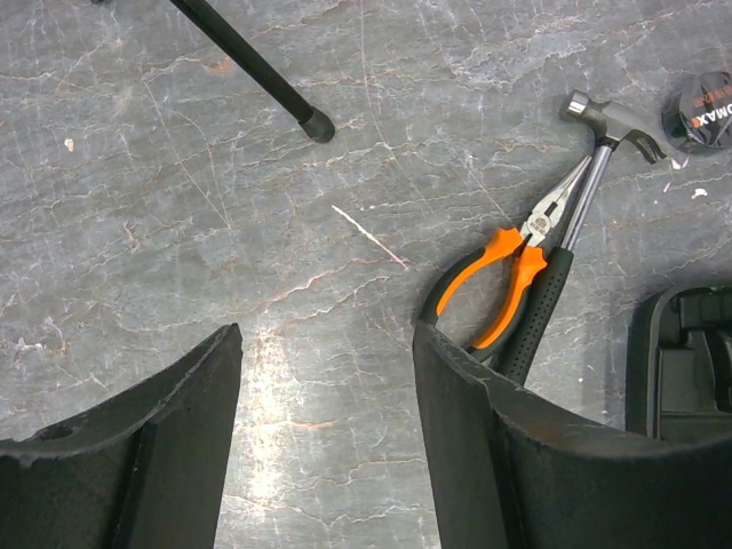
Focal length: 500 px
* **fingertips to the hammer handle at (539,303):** 8.7 in
